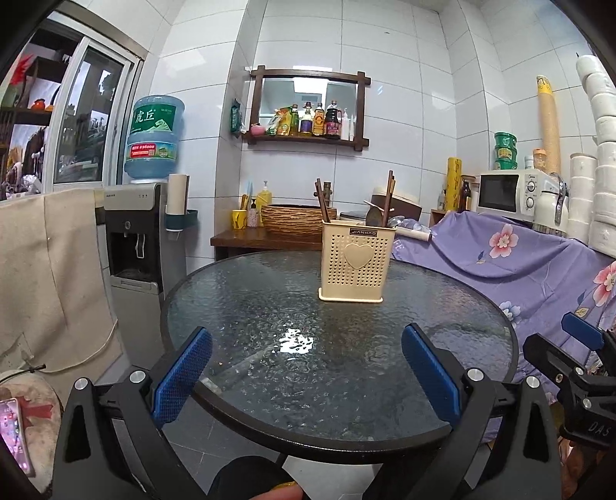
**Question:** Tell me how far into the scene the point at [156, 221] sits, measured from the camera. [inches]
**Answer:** 31.4 inches

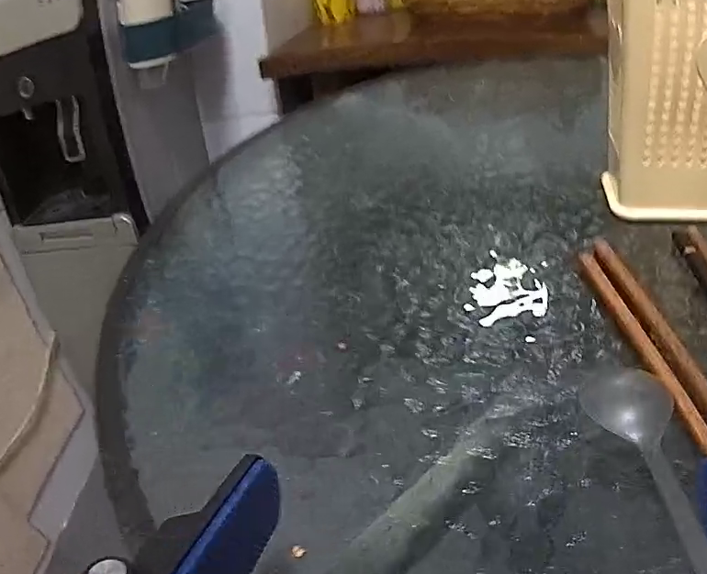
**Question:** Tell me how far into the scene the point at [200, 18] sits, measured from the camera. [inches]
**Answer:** 32.0 inches

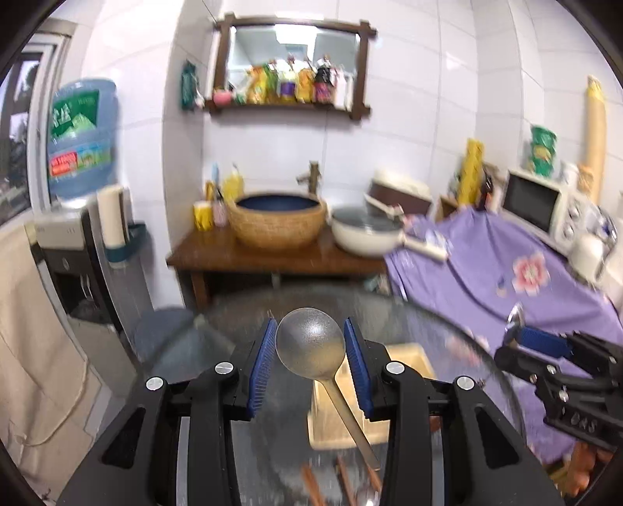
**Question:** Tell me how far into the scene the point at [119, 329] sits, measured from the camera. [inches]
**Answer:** 24.8 inches

